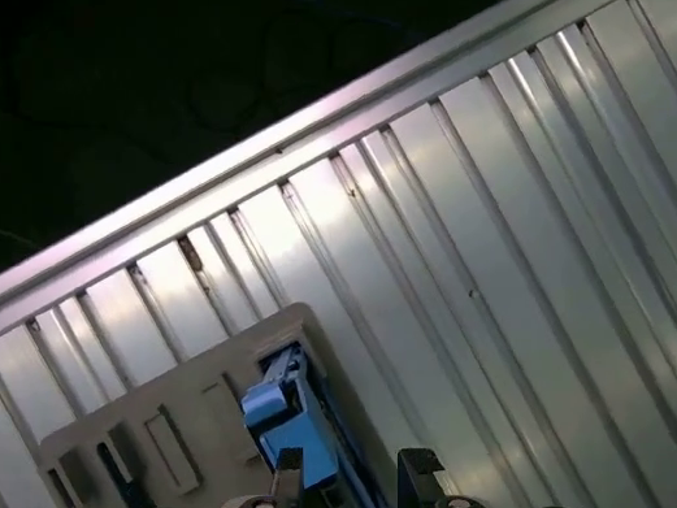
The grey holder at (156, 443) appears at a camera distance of 0.327 m.
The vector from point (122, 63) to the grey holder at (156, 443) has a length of 1.061 m.
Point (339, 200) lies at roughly 0.358 m from the camera.
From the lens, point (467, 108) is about 0.364 m away.
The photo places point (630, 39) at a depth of 0.372 m.
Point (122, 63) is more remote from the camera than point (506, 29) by 0.785 m.
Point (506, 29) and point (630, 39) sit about 0.089 m from each other.
